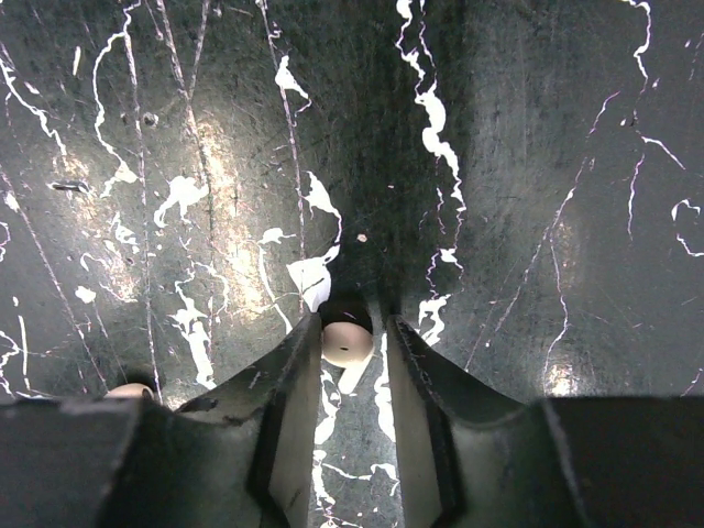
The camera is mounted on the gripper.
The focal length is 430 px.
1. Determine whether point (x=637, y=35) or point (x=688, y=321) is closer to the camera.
Point (x=637, y=35)
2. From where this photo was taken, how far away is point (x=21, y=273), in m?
0.146 m
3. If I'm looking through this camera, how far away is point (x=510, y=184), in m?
0.128 m
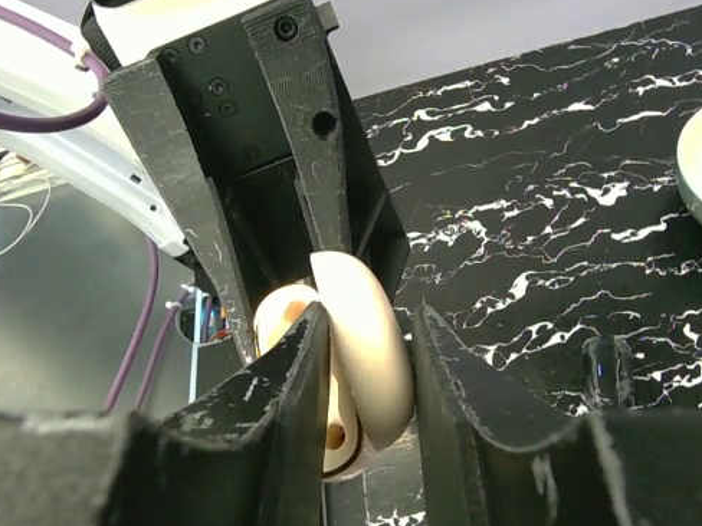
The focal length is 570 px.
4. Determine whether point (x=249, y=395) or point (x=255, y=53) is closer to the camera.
Point (x=249, y=395)
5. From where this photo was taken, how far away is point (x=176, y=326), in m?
0.634 m
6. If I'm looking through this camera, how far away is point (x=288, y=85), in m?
0.176 m
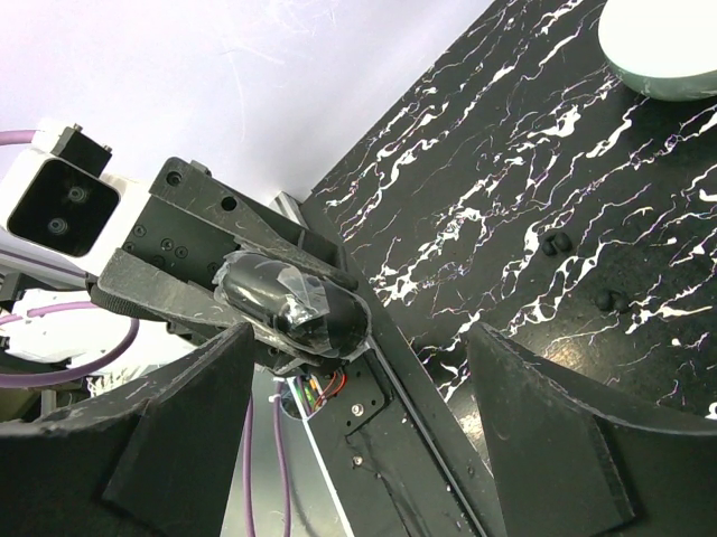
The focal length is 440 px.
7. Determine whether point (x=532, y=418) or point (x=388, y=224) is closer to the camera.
Point (x=532, y=418)
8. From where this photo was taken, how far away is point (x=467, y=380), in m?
0.447 m
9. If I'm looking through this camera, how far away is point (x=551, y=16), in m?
0.539 m
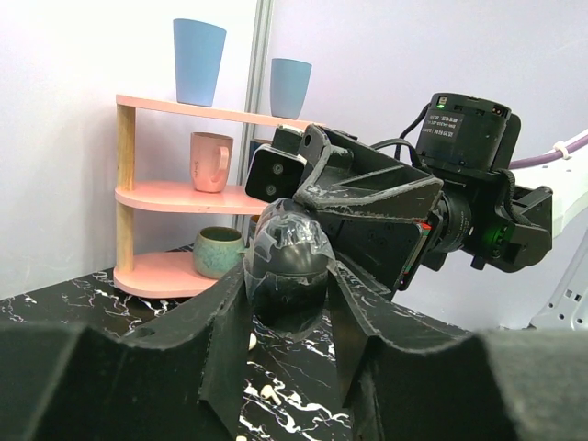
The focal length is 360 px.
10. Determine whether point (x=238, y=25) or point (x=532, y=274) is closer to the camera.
Point (x=532, y=274)
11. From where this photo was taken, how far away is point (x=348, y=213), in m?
0.145 m
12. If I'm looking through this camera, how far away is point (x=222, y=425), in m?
0.088 m
